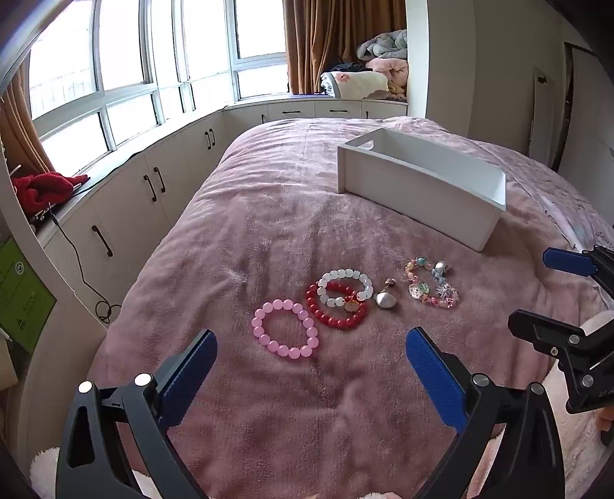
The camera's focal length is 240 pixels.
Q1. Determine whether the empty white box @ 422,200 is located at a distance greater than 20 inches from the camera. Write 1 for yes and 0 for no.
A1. 0

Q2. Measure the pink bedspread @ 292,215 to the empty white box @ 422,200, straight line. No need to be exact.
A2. about 8 inches

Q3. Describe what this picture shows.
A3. Several beaded bracelets and a white box lie on a pinkish bedspread in a room with windows and white cabinets, with black and blue gripper jaws in the foreground.

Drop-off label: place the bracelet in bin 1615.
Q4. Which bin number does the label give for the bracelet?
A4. The label gives bin 1615.

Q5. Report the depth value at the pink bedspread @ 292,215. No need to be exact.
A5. about 15 inches

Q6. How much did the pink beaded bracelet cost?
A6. The photo can't tell us what the bracelet cost.

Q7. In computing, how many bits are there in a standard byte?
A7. A standard byte has eight bits.

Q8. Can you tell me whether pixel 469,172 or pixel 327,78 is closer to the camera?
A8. pixel 469,172

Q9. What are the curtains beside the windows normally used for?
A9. Curtains are normally used to block light and give privacy.

